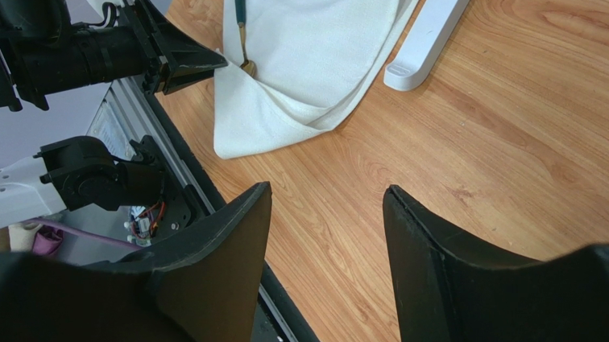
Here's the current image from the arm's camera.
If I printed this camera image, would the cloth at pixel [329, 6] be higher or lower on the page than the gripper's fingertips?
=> higher
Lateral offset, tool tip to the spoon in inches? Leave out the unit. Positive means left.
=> 4.1
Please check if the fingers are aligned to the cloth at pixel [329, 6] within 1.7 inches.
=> no
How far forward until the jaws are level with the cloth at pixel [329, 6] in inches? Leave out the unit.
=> 11.7
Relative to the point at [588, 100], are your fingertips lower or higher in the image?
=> lower
